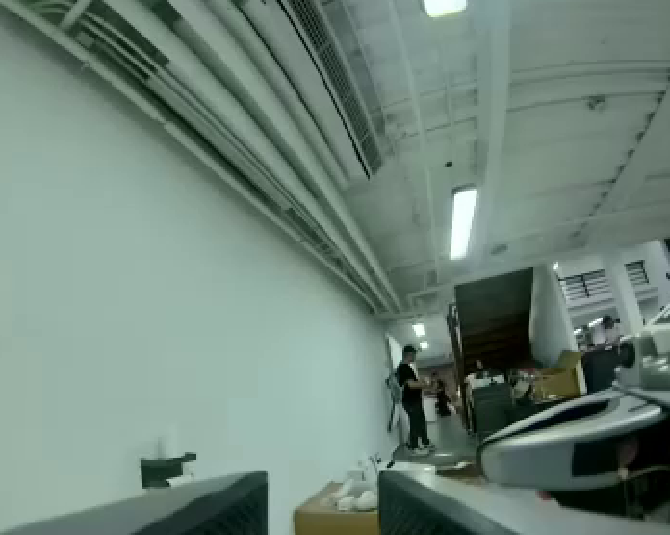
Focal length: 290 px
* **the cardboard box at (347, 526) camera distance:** 101.0cm.
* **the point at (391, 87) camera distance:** 162.3cm.
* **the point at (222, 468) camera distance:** 89.4cm.
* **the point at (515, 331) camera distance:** 438.5cm.
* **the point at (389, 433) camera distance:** 349.6cm.
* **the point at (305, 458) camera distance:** 144.5cm.
